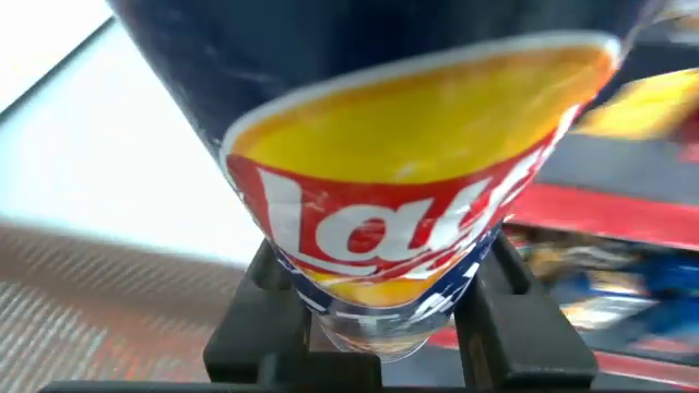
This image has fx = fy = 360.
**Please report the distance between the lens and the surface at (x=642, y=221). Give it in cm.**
Roughly 33.0 cm from the viewpoint.

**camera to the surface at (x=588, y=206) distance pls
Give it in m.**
Roughly 0.330 m.

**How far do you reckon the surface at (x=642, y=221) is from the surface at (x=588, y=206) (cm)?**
About 5.3 cm, straight-line.

